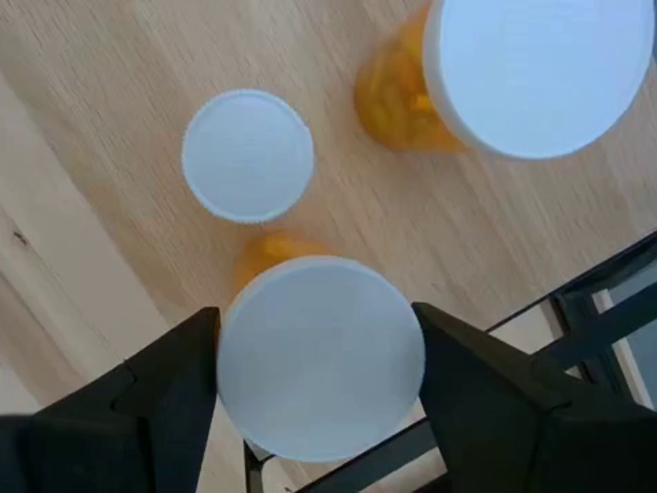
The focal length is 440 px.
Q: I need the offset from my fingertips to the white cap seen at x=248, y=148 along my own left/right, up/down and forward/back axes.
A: Left: 1.5cm, up: 4.3cm, back: 0.7cm
